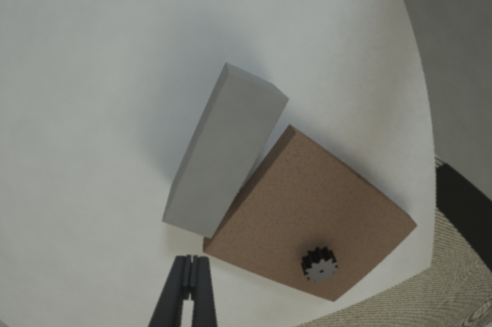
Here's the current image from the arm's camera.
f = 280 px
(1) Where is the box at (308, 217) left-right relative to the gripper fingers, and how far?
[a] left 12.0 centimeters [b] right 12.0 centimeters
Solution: [b] right 12.0 centimeters
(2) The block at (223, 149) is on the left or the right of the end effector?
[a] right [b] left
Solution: [a] right
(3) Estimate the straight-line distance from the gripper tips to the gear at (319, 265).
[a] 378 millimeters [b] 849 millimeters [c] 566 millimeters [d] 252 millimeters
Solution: [d] 252 millimeters
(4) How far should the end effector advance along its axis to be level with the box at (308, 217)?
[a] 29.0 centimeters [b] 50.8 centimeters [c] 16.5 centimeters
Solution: [c] 16.5 centimeters
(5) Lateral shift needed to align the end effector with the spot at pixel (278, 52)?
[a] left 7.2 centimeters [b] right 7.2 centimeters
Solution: [b] right 7.2 centimeters
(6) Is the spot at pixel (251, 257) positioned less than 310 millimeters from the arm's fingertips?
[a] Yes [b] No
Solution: [a] Yes
